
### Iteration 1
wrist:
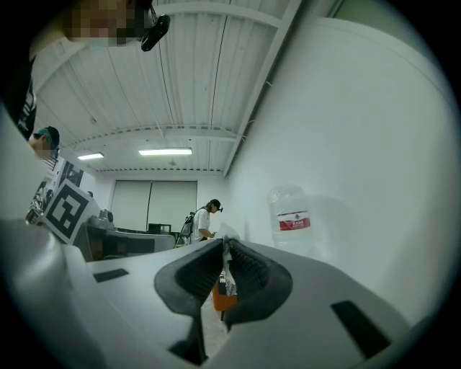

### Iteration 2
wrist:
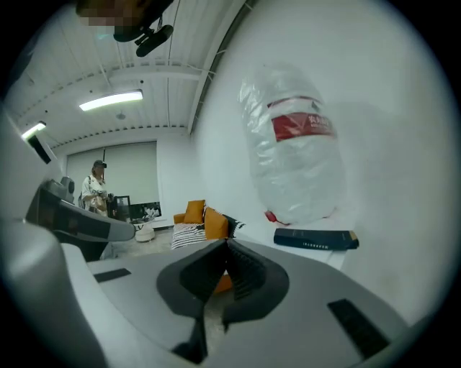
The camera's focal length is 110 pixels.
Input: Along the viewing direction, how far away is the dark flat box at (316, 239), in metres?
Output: 0.16
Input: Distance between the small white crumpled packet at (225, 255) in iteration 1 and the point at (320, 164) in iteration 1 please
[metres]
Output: 0.82
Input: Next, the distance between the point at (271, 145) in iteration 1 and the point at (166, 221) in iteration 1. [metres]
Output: 3.55
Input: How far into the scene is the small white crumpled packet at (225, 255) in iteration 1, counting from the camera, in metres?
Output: 0.10
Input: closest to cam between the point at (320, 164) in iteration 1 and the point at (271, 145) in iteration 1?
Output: point at (320, 164) in iteration 1
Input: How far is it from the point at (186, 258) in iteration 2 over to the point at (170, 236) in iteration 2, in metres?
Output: 2.71
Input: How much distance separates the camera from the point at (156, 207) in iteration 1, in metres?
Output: 3.20
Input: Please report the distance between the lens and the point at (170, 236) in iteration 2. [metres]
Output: 2.17
